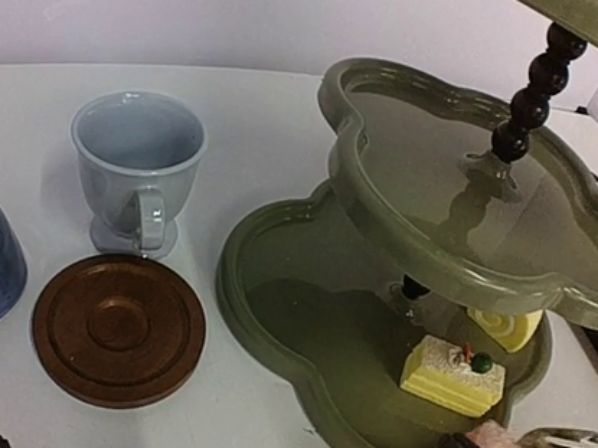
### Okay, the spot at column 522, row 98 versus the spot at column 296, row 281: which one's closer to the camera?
The spot at column 522, row 98 is closer to the camera.

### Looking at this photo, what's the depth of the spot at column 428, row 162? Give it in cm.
28 cm or so.

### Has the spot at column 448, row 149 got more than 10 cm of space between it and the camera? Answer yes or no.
Yes

